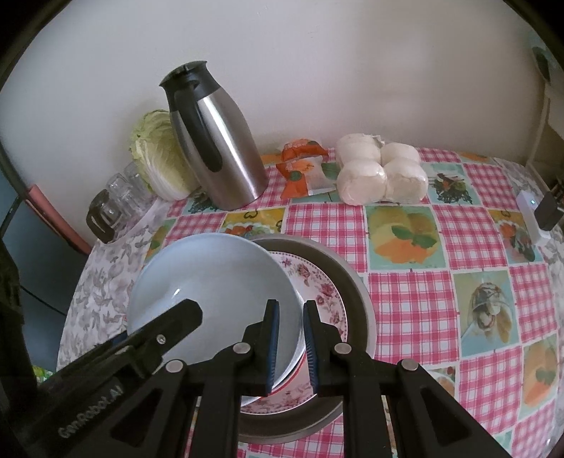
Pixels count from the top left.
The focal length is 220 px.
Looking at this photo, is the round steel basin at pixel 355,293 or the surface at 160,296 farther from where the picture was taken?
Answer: the round steel basin at pixel 355,293
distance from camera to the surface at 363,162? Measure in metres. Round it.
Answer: ~0.29 m
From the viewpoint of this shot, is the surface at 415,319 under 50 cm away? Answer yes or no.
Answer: yes
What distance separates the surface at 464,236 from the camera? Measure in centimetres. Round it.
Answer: ~25 cm
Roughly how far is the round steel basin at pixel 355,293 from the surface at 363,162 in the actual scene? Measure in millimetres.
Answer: ~193 mm
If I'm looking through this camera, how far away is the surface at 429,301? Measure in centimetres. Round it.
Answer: ~22 cm
